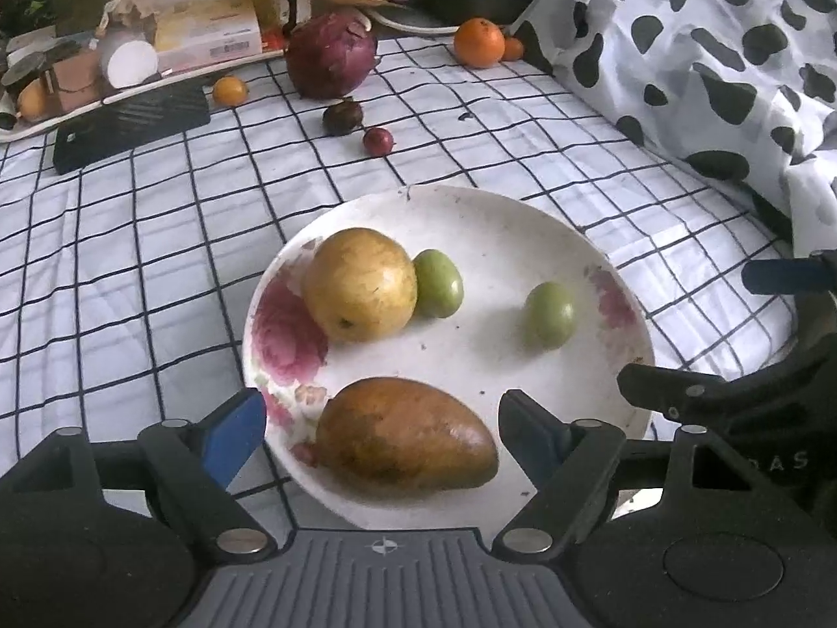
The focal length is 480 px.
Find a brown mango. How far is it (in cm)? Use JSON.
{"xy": [407, 434], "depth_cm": 18.0}
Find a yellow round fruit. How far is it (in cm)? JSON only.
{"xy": [359, 283], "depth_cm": 20.9}
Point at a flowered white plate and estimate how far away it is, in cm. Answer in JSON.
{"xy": [491, 218], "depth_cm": 28.4}
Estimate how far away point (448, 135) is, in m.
0.372
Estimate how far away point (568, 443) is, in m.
0.102
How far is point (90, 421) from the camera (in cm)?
21.5
